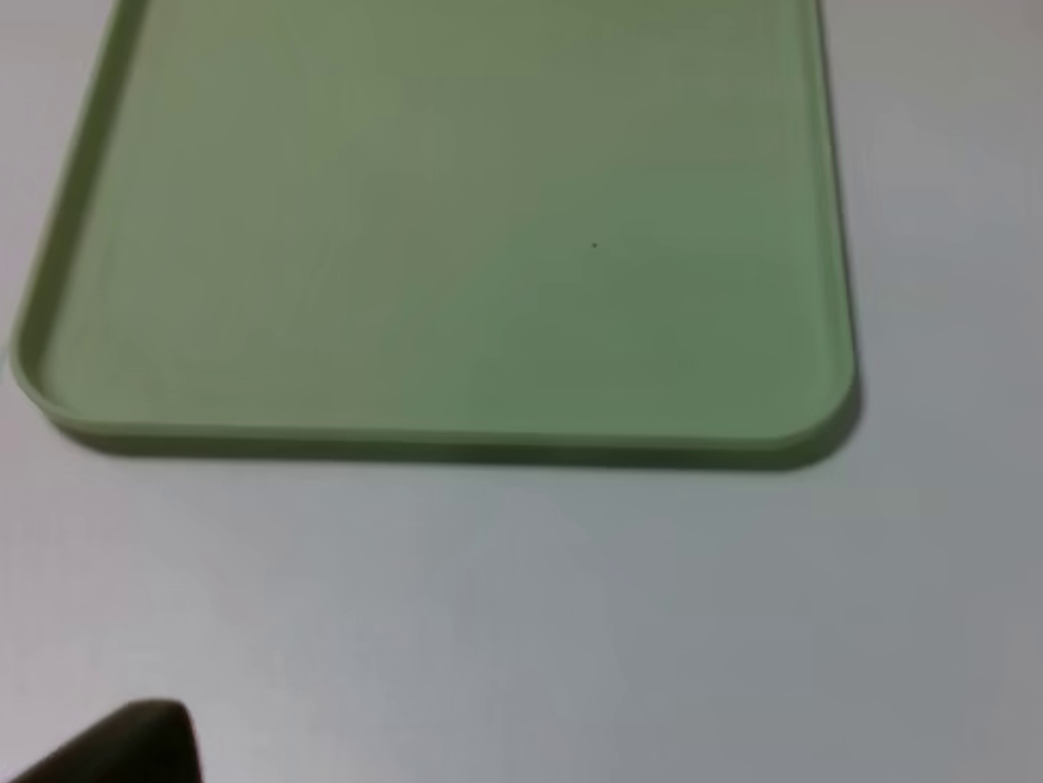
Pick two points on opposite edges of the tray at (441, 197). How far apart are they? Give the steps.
True span ≈ 26.5 cm
Edge pixels: (56, 205), (838, 205)
Span in pixels = 838 − 56 = 782 px
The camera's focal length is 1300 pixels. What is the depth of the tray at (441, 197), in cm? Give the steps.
Depth = focal length × true span / span in pixels = 1300 × 26.5 / 782 = 44.1 cm
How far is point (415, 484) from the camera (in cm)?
39.9
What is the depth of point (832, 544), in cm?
39.8
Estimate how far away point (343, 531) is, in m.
0.389
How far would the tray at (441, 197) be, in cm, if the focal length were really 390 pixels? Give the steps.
Depth = focal length × true span / span in pixels = 390 × 26.5 / 782 = 13.2 cm
